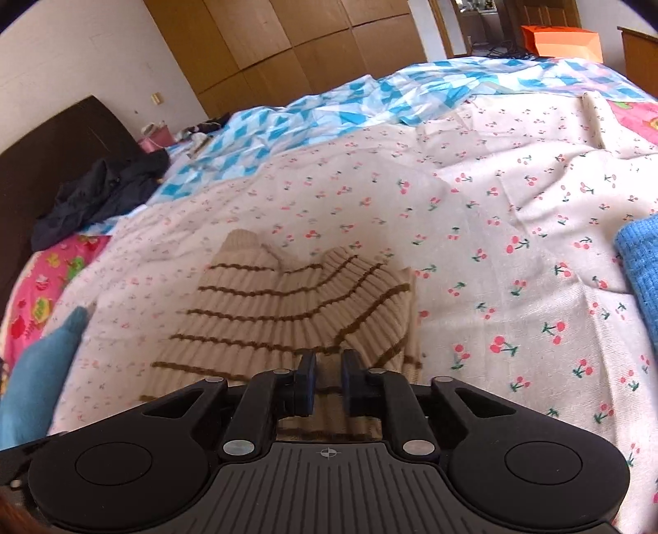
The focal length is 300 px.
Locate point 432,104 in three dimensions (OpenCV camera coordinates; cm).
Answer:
(19.1, -33.2, 47.8)

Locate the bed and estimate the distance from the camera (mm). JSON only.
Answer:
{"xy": [473, 230], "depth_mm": 224}

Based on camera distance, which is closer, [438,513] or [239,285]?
[438,513]

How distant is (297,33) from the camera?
5.063ft

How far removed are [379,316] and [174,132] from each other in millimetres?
2149

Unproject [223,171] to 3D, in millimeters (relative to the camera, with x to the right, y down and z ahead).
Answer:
(-244, -257, 644)

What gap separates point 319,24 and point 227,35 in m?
0.655

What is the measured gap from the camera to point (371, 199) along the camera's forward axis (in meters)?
0.321

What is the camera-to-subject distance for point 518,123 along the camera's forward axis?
0.340 m

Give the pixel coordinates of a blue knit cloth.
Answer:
[642,263]

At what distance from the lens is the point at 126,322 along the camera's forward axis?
0.365 m

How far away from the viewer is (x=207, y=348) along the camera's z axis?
175mm

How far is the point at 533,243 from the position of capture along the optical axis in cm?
17.9

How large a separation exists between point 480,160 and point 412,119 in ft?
0.789

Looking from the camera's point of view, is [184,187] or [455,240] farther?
[184,187]

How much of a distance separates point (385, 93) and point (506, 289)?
0.670 meters

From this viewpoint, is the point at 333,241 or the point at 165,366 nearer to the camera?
the point at 165,366

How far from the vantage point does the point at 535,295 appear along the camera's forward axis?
16.6 cm

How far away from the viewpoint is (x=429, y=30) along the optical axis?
5.276 ft
